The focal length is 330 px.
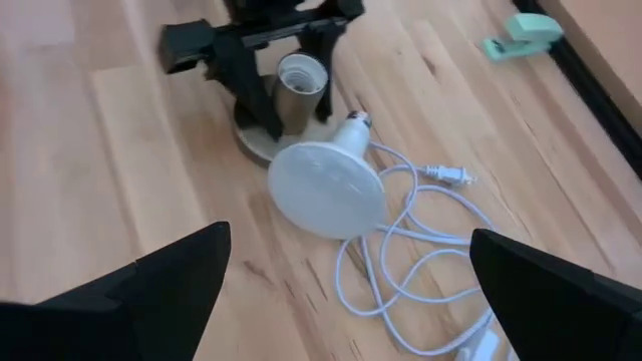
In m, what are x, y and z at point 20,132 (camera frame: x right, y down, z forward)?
(-0.253, -0.040, 0.268)

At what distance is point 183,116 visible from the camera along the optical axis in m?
0.306

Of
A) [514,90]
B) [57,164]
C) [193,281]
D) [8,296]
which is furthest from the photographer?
[514,90]

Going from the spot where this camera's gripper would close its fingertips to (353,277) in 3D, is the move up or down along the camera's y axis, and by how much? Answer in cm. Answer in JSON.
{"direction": "down", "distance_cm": 6.8}

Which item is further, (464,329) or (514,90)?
(514,90)

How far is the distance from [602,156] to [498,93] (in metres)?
0.164

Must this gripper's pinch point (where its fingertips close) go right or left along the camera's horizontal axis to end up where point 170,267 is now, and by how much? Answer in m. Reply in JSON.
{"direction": "left", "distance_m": 0.045}

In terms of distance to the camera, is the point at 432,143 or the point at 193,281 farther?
the point at 432,143

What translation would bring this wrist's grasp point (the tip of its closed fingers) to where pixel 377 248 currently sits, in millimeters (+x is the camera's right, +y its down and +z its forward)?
(40, 45, 197)

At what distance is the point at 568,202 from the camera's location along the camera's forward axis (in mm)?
385

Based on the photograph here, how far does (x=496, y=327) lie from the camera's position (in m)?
0.300

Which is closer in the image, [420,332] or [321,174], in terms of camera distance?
[321,174]

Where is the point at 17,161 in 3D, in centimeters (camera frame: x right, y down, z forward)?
(-24.8, -1.5, 26.0)

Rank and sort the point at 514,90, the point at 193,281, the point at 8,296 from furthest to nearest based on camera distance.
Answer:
the point at 514,90
the point at 8,296
the point at 193,281

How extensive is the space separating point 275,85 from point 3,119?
228 millimetres

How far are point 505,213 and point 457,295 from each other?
0.378ft

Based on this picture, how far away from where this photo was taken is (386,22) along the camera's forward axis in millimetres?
413

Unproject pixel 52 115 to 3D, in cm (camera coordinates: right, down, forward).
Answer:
(-23.5, -5.6, 27.8)

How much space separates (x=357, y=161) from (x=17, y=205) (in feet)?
0.865

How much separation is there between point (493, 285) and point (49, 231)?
0.996 ft

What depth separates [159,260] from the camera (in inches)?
2.93

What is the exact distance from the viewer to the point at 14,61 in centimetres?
28.6

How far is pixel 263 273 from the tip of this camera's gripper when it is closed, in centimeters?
18.7

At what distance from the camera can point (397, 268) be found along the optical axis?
0.305 m

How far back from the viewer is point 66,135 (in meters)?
0.275

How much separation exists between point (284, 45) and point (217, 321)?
11.23 inches

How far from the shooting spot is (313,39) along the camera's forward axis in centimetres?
30.4
